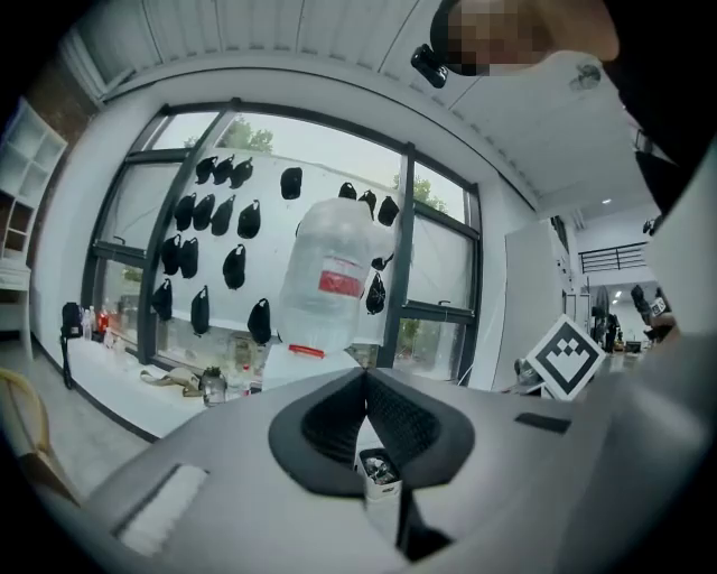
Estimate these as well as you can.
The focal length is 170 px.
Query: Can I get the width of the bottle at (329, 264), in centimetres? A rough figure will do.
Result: About 24 centimeters
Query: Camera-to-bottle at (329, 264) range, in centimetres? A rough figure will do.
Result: About 46 centimeters
